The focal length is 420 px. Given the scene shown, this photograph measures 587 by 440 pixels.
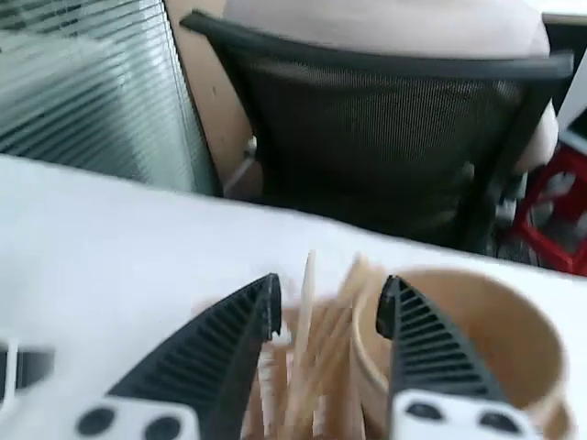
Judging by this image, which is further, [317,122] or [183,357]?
[317,122]

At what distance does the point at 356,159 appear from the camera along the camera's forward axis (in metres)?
0.58

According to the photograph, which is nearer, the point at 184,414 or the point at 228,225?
the point at 184,414

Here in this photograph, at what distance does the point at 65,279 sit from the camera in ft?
1.46

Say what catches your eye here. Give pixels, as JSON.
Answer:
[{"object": "brown paper cup", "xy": [515, 344]}, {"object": "black mesh chair", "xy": [385, 138]}]

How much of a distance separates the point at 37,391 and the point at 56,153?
2.007 ft

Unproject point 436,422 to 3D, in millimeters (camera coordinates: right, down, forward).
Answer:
(27, 38, 75)

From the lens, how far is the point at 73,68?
84.8cm

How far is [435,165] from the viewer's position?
547 mm

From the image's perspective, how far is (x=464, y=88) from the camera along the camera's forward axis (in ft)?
1.47

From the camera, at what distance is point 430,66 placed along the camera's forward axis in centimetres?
43.4

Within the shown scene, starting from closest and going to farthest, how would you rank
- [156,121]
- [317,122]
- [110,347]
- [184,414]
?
1. [184,414]
2. [110,347]
3. [317,122]
4. [156,121]

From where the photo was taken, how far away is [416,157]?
0.54 metres

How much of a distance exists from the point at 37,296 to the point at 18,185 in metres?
0.22

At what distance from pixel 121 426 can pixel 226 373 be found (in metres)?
0.02

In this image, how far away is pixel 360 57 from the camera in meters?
0.45

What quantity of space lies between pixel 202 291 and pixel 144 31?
0.79 metres

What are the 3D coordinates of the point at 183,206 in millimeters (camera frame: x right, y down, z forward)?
(-131, -8, 523)
